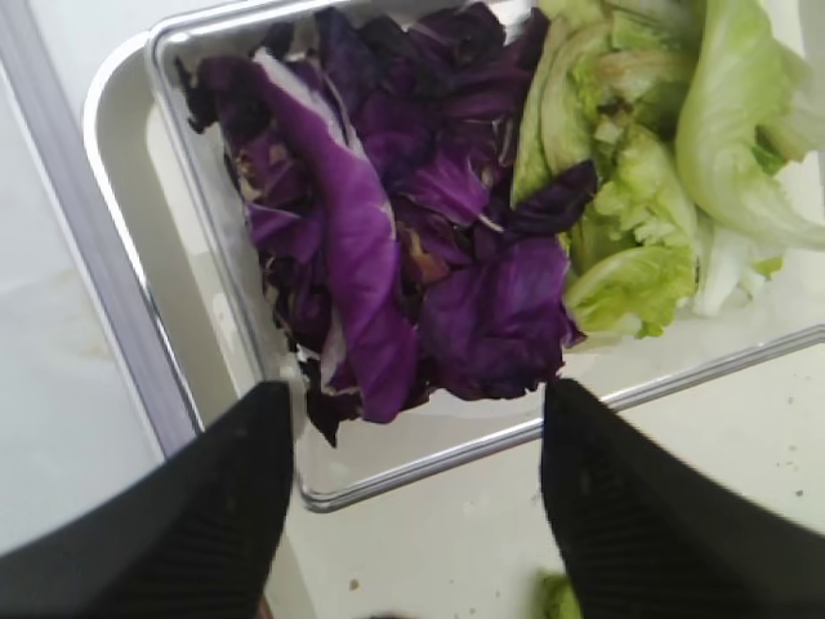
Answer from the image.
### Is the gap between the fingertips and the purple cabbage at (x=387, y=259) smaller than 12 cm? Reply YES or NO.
YES

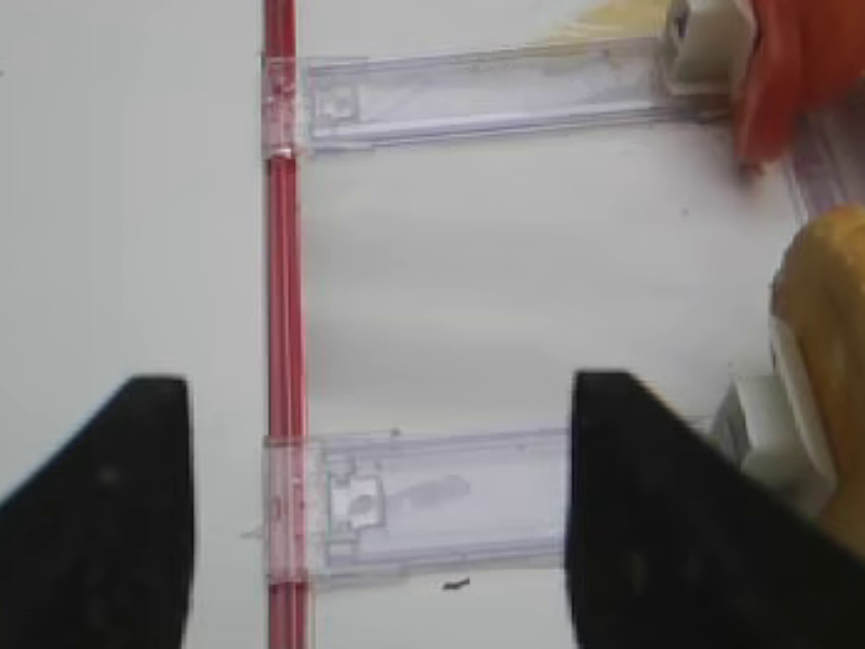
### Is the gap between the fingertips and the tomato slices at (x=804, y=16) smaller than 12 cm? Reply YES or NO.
NO

